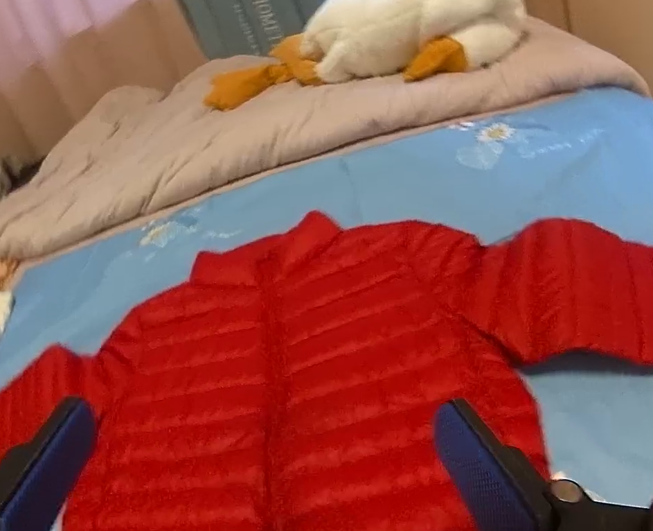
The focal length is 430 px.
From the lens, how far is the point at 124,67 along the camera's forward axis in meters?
1.28

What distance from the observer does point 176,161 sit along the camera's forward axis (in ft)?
2.53

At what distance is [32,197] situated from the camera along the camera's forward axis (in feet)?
3.02

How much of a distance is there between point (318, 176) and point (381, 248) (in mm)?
265

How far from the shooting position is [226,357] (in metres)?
0.41

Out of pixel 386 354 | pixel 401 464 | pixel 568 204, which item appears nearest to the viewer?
pixel 401 464

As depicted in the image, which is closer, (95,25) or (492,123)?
(492,123)

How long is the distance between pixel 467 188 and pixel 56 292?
69.4 cm

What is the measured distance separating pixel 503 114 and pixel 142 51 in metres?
1.19

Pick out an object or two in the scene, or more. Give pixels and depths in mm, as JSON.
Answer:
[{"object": "jacket", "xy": [302, 429], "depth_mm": 314}]

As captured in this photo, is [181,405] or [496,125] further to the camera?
[496,125]

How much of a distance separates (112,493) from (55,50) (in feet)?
5.03

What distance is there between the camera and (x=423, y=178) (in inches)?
23.02

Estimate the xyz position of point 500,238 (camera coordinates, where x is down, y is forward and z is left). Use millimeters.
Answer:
(-30, 444, -193)

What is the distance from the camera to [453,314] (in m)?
0.35

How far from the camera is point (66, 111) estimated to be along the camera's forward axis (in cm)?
130.5

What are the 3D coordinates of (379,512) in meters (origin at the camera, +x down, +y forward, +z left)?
(0.160, 0.245, -0.039)

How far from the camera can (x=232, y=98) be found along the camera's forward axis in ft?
3.15
